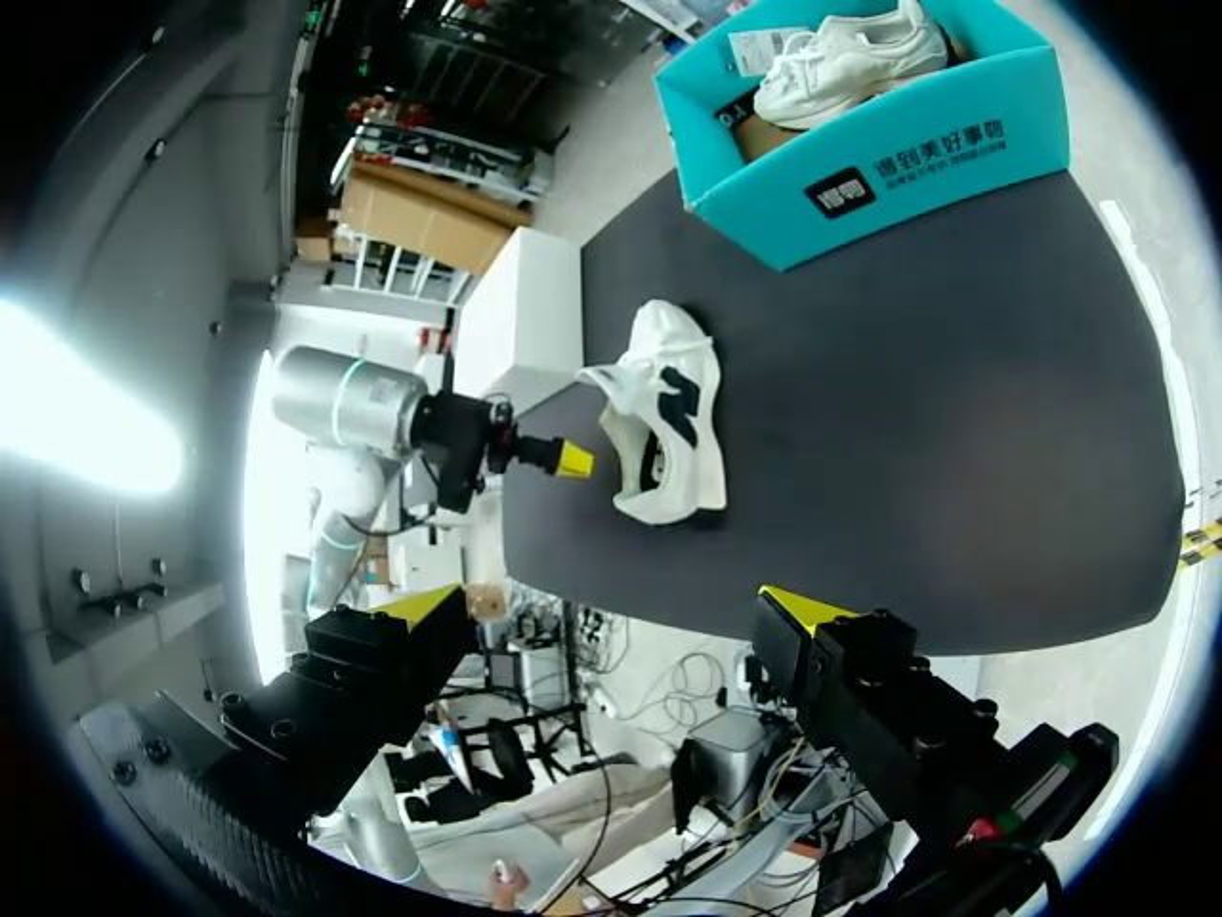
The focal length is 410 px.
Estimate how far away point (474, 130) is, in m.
2.743
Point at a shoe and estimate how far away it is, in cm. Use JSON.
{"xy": [659, 386], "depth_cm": 45.2}
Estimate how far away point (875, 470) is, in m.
0.315
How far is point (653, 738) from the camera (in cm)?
150.1
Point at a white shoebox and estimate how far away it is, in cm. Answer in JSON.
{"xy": [520, 323], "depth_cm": 65.3}
